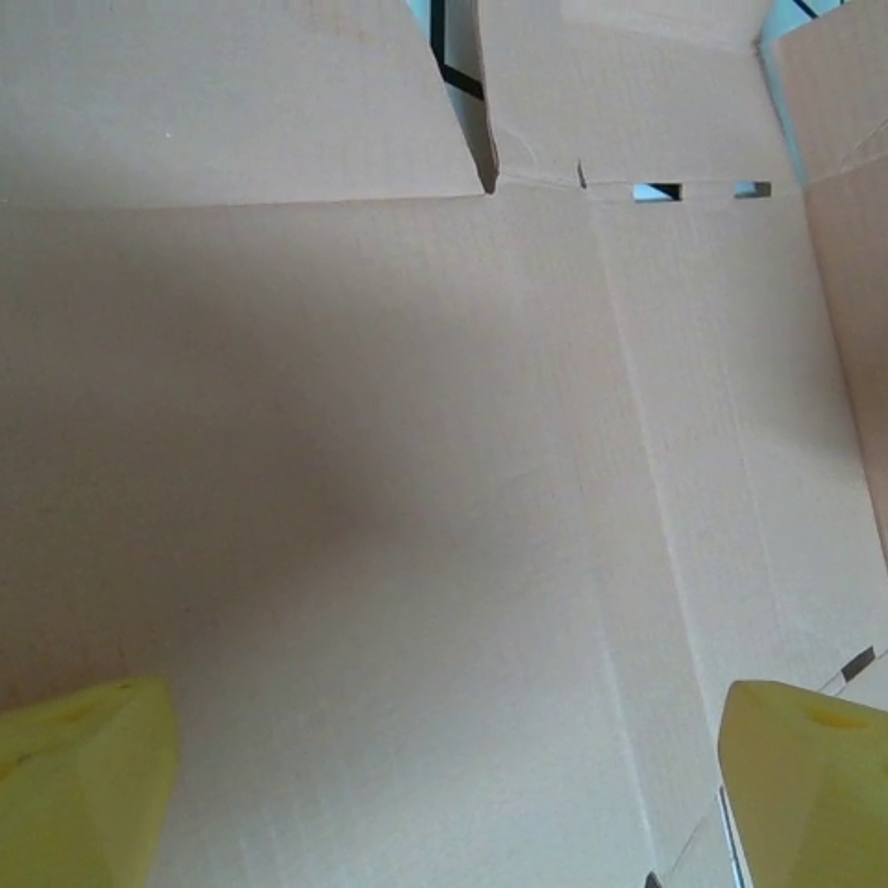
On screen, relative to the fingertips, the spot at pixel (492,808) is lower.
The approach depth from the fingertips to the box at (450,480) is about 0.051 m.
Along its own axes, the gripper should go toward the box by 0.001 m right and 0.006 m up.
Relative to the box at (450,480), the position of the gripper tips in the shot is lower.
